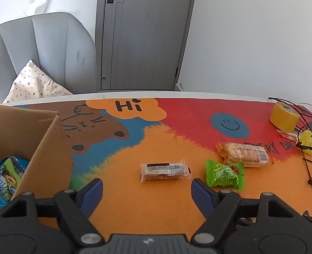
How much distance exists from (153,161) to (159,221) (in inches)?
3.81

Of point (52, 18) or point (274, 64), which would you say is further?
point (274, 64)

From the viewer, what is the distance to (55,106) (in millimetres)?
353

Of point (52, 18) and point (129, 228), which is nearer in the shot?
point (129, 228)

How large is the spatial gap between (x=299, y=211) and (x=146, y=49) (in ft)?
5.87

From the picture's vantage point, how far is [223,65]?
1271 millimetres

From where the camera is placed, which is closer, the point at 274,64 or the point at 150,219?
the point at 150,219

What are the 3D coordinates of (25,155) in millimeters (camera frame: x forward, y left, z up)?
(203, 165, -35)

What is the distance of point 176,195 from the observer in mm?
239

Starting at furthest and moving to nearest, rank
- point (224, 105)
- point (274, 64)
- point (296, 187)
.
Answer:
1. point (274, 64)
2. point (224, 105)
3. point (296, 187)

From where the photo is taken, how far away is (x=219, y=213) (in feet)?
0.25

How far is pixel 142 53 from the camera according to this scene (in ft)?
5.81

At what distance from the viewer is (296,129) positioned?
440mm

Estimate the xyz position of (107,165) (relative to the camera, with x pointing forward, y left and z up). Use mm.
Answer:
(260, 68, -53)

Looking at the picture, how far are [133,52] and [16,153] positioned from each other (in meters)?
1.71

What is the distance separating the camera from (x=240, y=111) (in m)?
0.46

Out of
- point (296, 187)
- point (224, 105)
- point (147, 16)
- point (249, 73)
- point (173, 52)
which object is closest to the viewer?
point (296, 187)

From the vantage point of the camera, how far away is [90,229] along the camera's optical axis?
6.2 cm

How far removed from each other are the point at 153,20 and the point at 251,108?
4.811 ft

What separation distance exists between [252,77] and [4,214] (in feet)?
3.91

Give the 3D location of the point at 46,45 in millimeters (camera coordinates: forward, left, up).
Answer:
(651, 443, 339)

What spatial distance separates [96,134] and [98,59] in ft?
5.19

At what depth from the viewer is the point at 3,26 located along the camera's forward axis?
488 millimetres
